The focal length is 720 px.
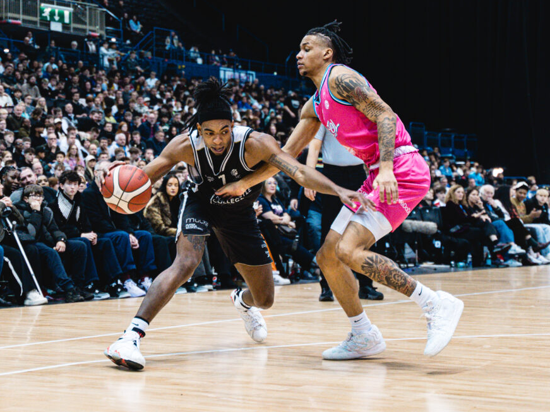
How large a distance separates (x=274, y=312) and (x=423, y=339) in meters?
1.97

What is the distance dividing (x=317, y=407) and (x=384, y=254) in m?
8.11

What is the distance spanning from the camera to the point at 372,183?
431 cm

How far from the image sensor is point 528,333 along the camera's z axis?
519 cm

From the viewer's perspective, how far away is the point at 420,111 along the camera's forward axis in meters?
26.2

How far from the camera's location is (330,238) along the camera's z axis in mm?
4291

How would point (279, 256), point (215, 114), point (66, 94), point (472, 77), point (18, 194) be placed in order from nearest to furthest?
point (215, 114) → point (18, 194) → point (279, 256) → point (66, 94) → point (472, 77)

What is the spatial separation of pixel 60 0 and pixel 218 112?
66.5ft

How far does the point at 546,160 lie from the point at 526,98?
2.08 meters

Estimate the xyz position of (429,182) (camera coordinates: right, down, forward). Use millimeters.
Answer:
(904, -137, 4218)

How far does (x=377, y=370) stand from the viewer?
395 centimetres

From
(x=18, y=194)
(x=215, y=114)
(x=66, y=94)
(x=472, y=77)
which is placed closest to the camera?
(x=215, y=114)

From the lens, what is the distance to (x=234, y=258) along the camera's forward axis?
15.9 feet

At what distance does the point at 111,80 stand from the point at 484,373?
1647cm

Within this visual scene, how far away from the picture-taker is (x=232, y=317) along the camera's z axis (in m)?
6.37

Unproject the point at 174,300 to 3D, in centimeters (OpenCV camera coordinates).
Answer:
(-111, 104, 793)

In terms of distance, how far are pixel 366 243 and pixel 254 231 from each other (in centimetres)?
101

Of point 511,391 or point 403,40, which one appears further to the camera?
point 403,40

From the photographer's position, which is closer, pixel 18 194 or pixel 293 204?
pixel 18 194

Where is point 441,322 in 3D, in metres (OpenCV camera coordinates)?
(0.92, 0.64, 3.99)

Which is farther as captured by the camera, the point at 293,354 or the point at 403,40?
the point at 403,40

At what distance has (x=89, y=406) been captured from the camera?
309 cm

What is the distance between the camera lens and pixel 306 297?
800cm
